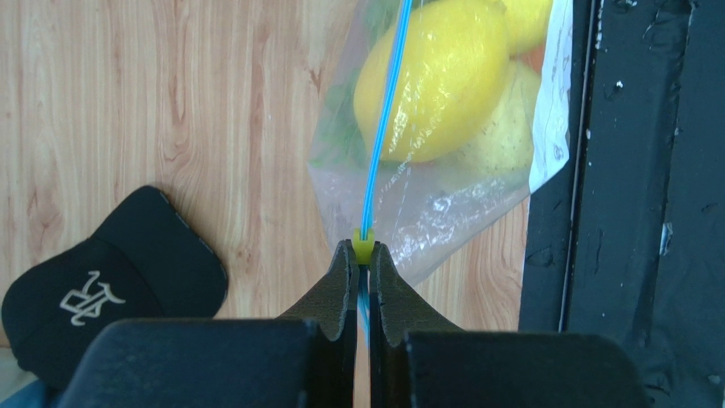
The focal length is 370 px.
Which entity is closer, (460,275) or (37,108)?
(460,275)

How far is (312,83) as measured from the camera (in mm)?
358

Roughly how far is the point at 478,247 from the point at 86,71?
0.474 metres

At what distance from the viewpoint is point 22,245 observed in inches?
18.02

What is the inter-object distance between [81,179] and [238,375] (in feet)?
1.706

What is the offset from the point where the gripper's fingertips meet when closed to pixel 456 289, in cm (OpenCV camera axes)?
(8.3, 5.6, 18.9)

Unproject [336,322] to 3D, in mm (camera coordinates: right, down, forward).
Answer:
(-6, 23, 75)

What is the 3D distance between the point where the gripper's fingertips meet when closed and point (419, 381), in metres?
0.117

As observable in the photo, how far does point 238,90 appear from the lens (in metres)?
0.376

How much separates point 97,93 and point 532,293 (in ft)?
1.677

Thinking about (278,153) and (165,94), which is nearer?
(278,153)

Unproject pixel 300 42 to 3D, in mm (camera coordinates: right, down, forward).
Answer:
(-66, -161, 358)

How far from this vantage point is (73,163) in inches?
17.00

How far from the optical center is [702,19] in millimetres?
278

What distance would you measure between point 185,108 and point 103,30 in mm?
139

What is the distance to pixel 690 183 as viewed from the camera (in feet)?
0.940

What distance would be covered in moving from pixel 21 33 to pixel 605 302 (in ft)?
2.272

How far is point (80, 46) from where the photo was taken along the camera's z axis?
1.375 feet

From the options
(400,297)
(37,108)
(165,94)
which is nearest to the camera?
(400,297)

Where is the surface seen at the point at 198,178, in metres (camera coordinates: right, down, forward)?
(-0.182, -0.031, 0.394)

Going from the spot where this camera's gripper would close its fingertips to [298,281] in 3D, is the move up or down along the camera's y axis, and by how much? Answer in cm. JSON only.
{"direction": "down", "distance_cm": 5.7}

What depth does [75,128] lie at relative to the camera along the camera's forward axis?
428mm

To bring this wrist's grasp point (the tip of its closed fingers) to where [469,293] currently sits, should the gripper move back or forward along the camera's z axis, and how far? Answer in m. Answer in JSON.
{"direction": "forward", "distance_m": 0.187}

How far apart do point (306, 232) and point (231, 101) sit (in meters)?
0.157

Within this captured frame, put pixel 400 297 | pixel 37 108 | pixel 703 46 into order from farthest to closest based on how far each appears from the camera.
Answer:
1. pixel 37 108
2. pixel 703 46
3. pixel 400 297

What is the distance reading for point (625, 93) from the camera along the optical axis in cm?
29.5

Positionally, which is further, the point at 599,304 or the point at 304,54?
the point at 304,54
